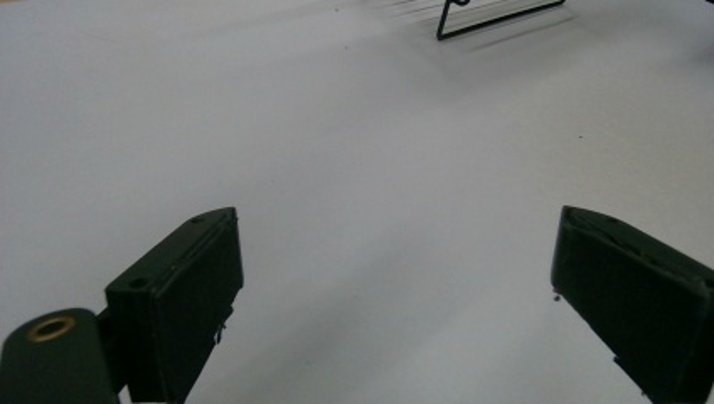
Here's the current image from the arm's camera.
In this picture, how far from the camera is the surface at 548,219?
202 millimeters.

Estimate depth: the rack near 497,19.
353 millimeters.

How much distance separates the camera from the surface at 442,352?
150 millimeters.

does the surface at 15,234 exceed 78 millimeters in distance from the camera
Yes.

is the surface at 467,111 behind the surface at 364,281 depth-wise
Yes.

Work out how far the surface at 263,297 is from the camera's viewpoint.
156 millimeters.

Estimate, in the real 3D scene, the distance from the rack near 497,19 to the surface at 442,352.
330 millimeters.

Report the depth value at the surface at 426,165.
217 millimeters.

